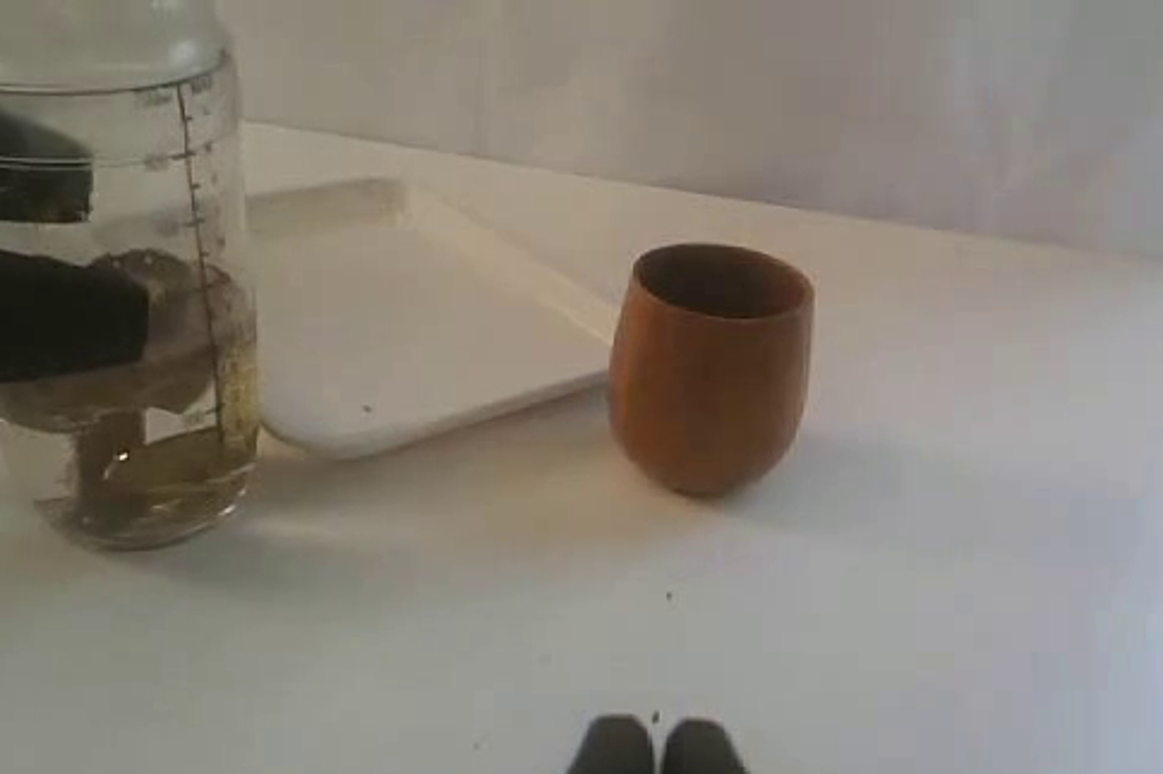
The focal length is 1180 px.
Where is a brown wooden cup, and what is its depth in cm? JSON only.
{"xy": [713, 341], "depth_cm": 39.6}
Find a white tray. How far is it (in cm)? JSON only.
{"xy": [411, 324], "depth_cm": 53.4}
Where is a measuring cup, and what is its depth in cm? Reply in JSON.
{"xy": [68, 125], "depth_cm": 30.7}
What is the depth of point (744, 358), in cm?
40.0
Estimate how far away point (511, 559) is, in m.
0.403
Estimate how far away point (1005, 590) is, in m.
0.417
